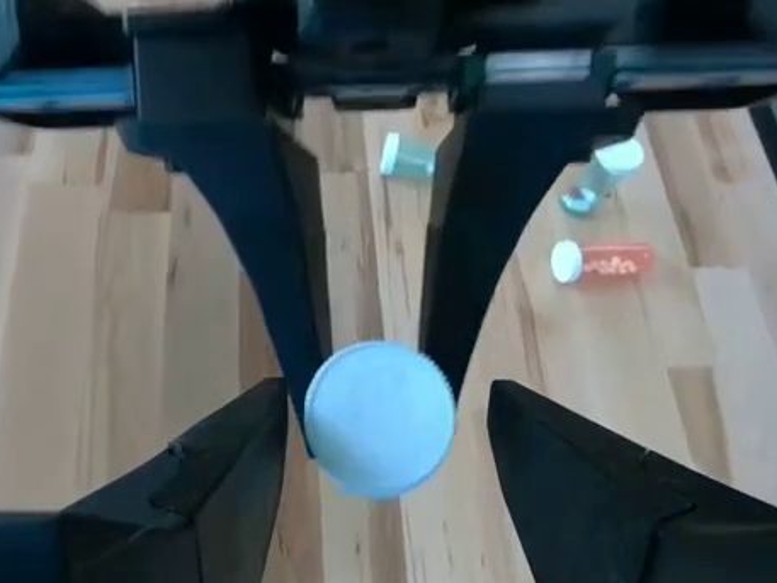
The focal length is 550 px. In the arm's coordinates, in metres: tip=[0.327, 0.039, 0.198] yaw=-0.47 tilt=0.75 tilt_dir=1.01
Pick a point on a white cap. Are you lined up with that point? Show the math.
White cap: at (381, 398)
Where the gripper would land, going straight down: (399, 406)
Offset right in the picture ≈ -0.006 m
Offset up in the picture ≈ -0.002 m
Picture right, in the arm's axes = (cos(yaw), sin(yaw)) = (cos(-0.47), sin(-0.47)) = (0.892, -0.453)
Picture up, in the arm's axes = (-sin(yaw), cos(yaw)) = (0.453, 0.892)
Move = offset right · picture right + offset up · picture up = -0.006 · (0.892, -0.453) + (-0.002) · (0.453, 0.892) = (-0.006, 0.001) m
Goal = tip + move = (0.327, 0.039) + (-0.006, 0.001) = (0.321, 0.040) m
Distance to move = √((-0.006)² + 0.001²) = 0.006 m
Lined up (within 0.02 m)? 0.006 < 0.02, so yes
